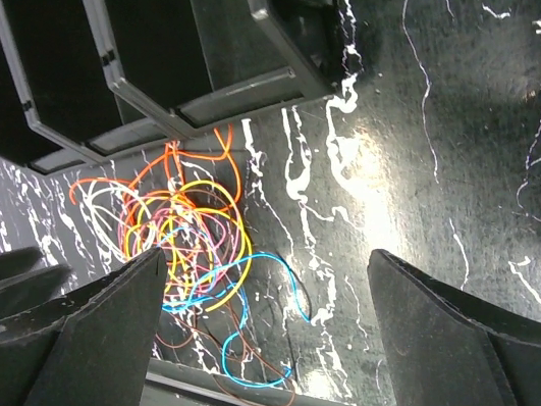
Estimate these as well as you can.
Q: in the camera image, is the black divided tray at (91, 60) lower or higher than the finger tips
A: higher
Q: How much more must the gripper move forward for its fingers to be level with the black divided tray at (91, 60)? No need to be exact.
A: 0.24 meters
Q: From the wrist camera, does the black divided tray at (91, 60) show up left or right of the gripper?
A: left
